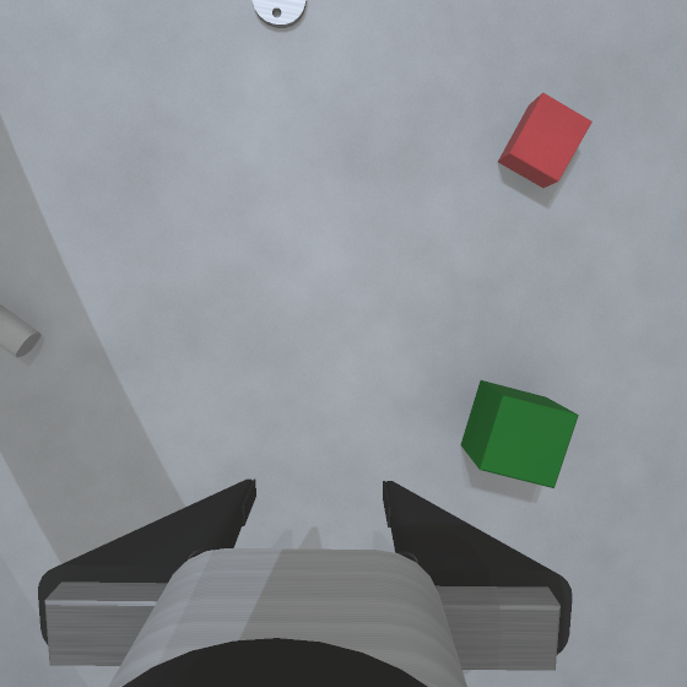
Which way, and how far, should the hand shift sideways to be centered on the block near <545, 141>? right by 0.092 metres
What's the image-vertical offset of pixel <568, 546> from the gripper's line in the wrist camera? down by 0.074 metres
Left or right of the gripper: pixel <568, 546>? right
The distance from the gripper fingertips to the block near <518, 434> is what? 0.101 metres
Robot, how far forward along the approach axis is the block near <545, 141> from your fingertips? 0.080 metres
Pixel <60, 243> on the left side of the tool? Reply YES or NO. YES
